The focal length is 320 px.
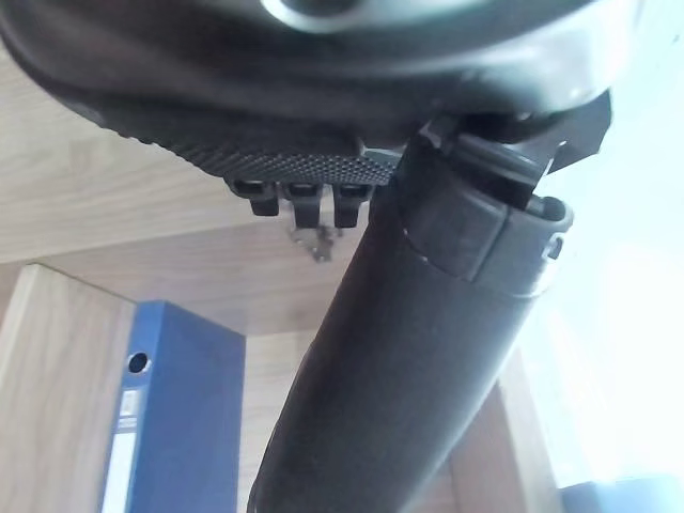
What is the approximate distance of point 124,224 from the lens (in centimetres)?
26.0

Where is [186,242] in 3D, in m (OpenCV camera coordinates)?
(-0.148, -0.026, 0.283)

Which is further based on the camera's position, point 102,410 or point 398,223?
point 102,410

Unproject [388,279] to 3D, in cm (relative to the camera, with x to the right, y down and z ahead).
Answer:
(0.6, 0.1, 5.7)

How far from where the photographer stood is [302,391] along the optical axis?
2.73 inches

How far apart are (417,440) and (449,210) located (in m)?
0.044

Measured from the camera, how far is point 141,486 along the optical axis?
331 mm

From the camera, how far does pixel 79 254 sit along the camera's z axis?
288 mm

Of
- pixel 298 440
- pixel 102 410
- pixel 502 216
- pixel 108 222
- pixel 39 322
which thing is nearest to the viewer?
pixel 502 216

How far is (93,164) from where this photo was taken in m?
0.214

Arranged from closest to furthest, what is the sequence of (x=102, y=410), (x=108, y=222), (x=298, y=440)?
(x=298, y=440) → (x=108, y=222) → (x=102, y=410)

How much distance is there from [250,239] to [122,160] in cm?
10.5

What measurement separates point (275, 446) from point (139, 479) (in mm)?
367

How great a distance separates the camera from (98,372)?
1.117ft

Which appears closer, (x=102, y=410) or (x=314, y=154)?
(x=314, y=154)

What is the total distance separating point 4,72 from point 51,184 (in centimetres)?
8.0

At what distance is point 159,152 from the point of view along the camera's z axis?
0.689 ft

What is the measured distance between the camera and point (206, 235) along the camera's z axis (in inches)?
10.86

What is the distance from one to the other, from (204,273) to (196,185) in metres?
0.133

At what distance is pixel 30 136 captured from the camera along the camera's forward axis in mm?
196

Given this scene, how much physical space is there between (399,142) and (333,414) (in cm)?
5.4

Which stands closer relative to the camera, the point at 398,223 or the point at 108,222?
the point at 398,223

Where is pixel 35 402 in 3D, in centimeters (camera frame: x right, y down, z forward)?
(-27.8, 11.4, 27.7)
